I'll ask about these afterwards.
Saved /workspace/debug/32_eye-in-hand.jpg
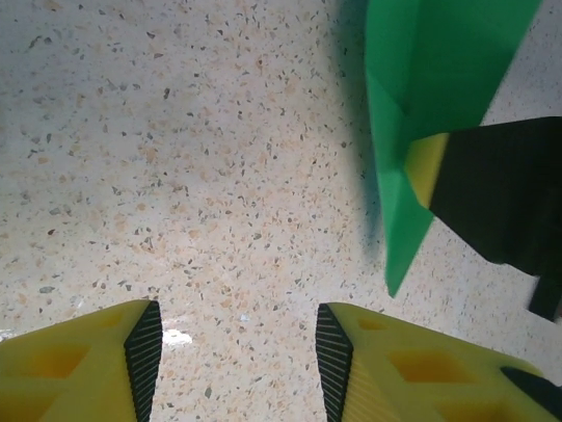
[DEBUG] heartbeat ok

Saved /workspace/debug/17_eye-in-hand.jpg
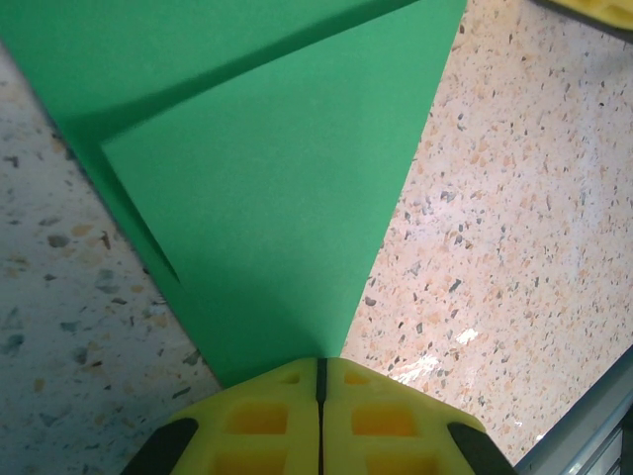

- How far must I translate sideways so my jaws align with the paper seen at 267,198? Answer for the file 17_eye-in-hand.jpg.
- About 1.1cm left, I think.
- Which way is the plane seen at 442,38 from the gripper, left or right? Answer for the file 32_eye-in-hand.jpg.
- right
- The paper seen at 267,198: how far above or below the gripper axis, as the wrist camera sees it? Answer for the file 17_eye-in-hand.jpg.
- Shift 4.4cm up to line up.
